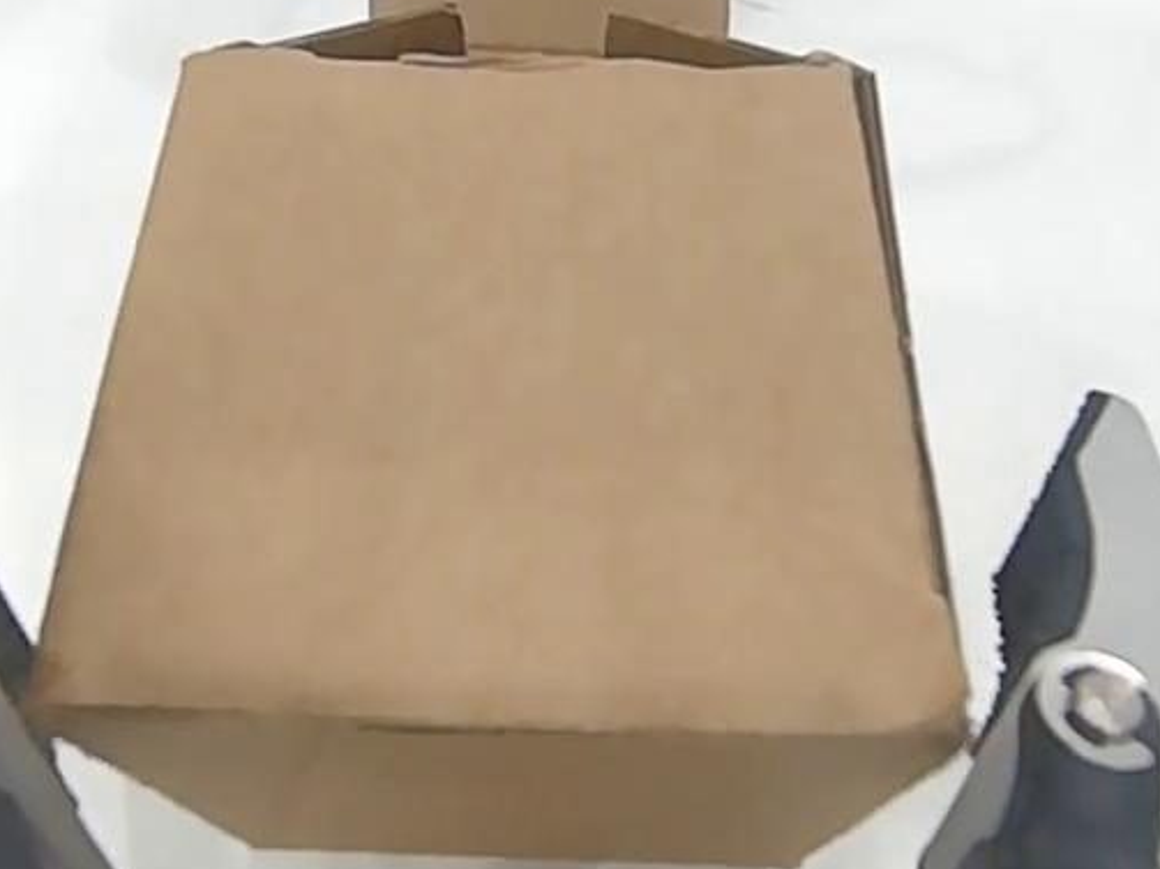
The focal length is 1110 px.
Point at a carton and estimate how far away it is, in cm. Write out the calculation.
Location: (499, 404)
Endpoints: (101, 391), (923, 424)
Span in pixels = sqrt((923 - 101)^2 + (424 - 391)^2) = 823 px
Physical span ≈ 7.9 cm
Depth = focal length * physical span / span in pixels = 1110 * 7.9 / 823 = 10.7 cm
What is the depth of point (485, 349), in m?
0.109
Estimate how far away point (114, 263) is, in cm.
21.8
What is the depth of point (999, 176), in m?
0.223
